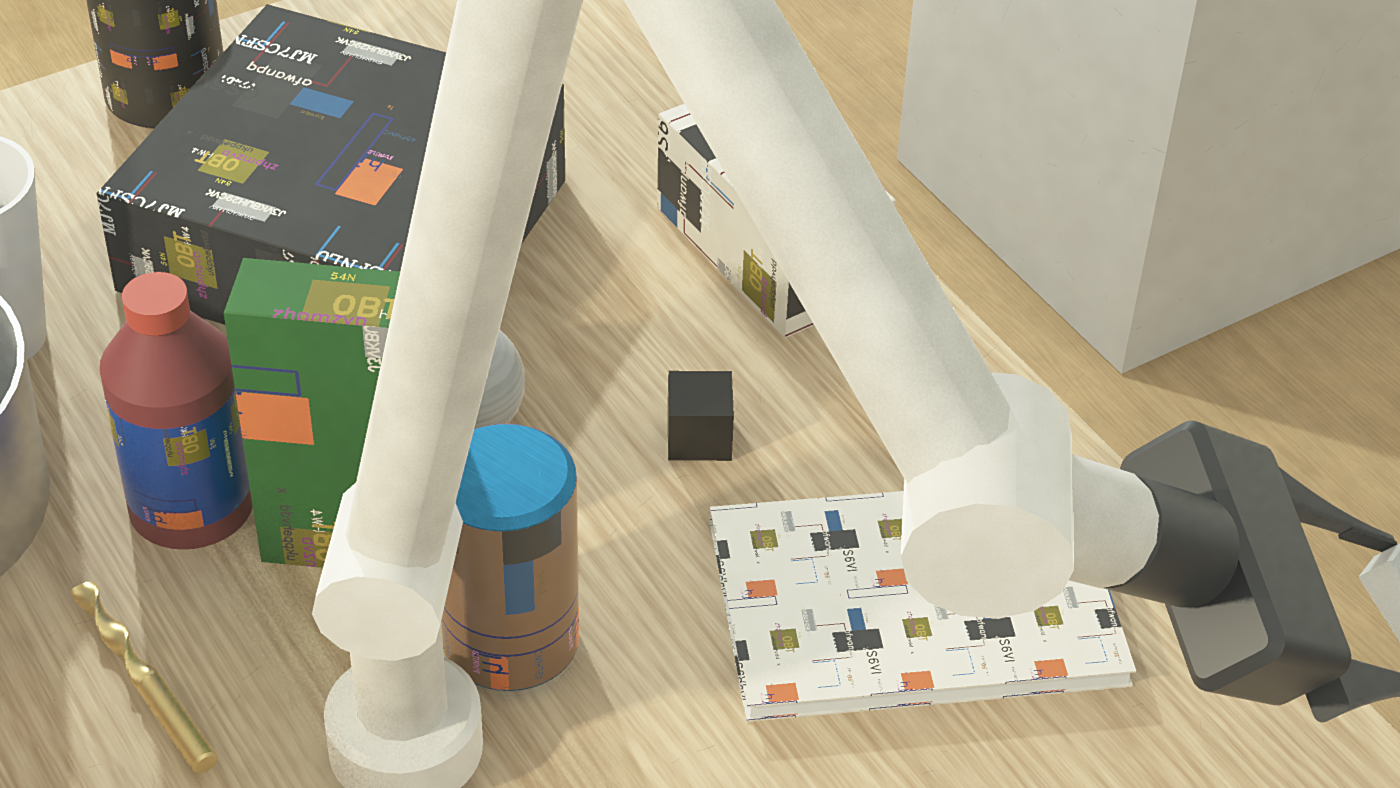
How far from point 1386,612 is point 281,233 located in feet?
1.98

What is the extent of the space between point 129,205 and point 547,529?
0.36 m

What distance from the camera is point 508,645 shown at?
1152mm

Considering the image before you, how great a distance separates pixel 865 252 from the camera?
0.78m

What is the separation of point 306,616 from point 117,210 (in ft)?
0.87

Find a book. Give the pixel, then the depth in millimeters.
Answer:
[873, 630], 1198 millimeters

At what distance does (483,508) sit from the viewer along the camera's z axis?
109.9 cm

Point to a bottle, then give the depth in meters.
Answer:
(175, 419), 1.176 meters

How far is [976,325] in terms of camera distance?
137.2 cm

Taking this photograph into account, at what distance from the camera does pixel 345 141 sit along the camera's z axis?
1.36 metres

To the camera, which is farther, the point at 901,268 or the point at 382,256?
the point at 382,256

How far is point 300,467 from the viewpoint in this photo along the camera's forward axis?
3.877 ft

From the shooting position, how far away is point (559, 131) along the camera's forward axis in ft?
4.65

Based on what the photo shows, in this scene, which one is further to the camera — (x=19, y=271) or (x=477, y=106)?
(x=19, y=271)

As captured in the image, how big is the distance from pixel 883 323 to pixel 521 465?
0.37 metres

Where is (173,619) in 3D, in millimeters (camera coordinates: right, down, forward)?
(-257, 110, 1207)

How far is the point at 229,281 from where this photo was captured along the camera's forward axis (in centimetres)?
132.9

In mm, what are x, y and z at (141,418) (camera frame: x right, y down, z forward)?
(-266, 12, 1175)

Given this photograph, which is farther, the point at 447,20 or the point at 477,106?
the point at 447,20
